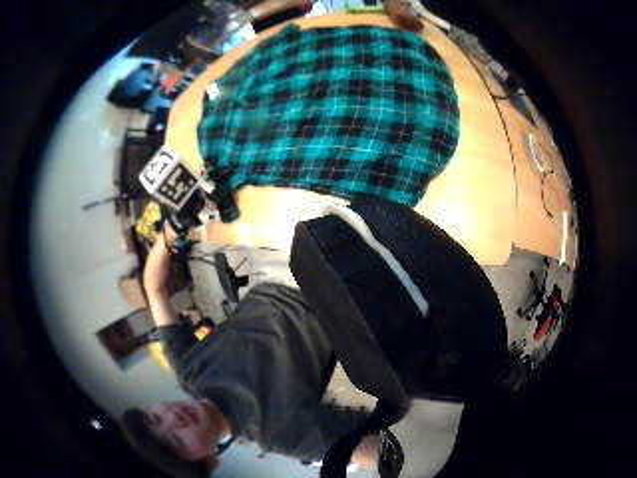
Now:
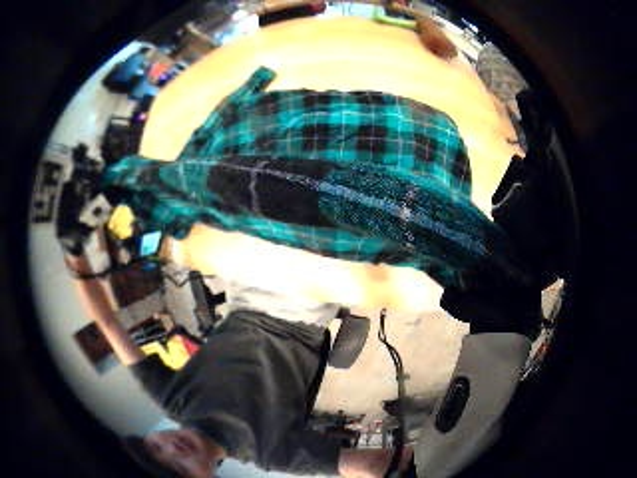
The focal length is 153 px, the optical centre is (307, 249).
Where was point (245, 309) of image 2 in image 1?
[265, 283]
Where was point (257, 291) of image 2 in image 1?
[276, 263]
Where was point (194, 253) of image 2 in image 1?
[218, 229]
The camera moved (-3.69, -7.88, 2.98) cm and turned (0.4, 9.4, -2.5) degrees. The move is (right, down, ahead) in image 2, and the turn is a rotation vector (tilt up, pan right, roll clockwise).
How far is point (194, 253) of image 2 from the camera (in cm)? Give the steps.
Same point in image 1: (218, 229)
Lens distortion: too large to triangulate
Depth by eye ≈ 32.4 cm
